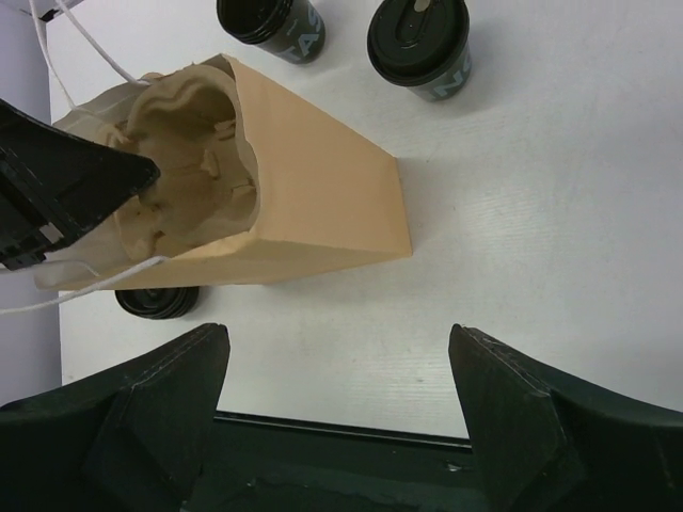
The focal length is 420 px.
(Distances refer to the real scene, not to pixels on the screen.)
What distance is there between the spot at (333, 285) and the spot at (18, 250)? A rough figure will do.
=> The estimated distance from the spot at (18, 250) to the spot at (333, 285) is 34 centimetres.
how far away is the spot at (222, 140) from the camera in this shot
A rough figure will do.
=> The spot at (222, 140) has a depth from the camera of 29 centimetres.
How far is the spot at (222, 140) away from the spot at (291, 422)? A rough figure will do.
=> The distance of the spot at (222, 140) from the spot at (291, 422) is about 38 centimetres.
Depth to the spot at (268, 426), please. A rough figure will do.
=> Along the camera's viewing axis, the spot at (268, 426) is 55 centimetres out.
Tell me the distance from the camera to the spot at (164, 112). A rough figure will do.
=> The spot at (164, 112) is at a depth of 27 centimetres.
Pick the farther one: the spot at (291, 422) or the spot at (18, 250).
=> In this photo, of the spot at (291, 422) and the spot at (18, 250), the more distant one is the spot at (291, 422).
